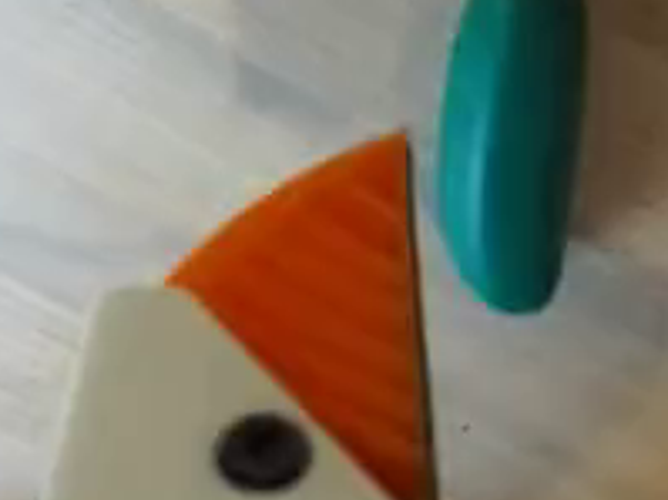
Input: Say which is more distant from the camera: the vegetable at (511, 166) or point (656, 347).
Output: point (656, 347)
